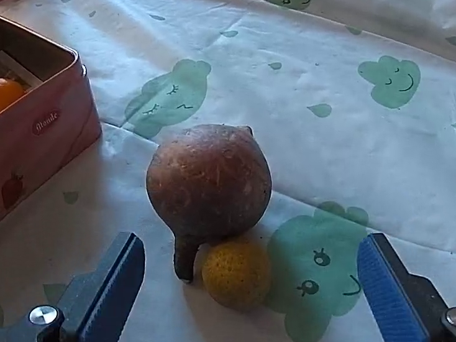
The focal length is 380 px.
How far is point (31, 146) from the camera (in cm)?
16.1
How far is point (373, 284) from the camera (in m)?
0.100
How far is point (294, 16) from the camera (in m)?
0.306
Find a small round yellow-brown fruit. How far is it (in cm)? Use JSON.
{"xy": [235, 267], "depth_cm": 12.5}
